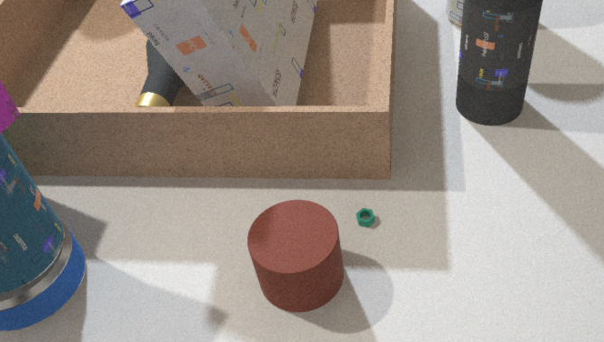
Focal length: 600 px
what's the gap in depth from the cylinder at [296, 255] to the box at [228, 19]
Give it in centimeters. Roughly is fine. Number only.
7
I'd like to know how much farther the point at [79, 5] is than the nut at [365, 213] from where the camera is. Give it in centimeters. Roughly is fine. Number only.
28
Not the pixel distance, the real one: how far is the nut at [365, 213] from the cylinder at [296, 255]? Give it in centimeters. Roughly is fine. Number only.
9
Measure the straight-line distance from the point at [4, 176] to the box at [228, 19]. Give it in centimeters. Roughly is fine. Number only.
19
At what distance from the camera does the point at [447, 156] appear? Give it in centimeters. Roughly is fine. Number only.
50
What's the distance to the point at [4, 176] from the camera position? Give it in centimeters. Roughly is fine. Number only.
38
